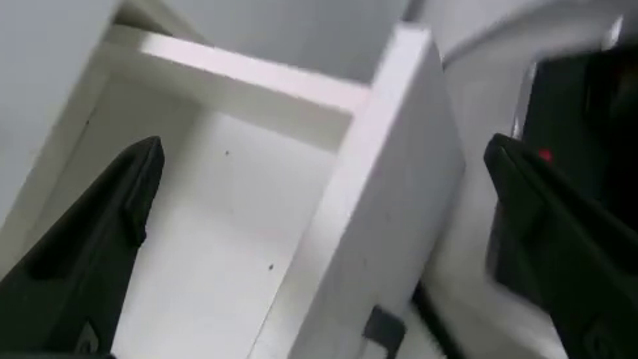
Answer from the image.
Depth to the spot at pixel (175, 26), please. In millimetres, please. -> 325 millimetres
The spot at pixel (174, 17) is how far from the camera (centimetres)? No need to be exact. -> 32 centimetres
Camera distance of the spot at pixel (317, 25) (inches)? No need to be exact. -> 19 inches
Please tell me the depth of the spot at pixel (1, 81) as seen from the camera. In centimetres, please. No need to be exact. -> 24 centimetres
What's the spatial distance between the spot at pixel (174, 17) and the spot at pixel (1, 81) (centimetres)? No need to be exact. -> 13 centimetres
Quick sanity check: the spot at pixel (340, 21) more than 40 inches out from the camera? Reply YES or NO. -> NO
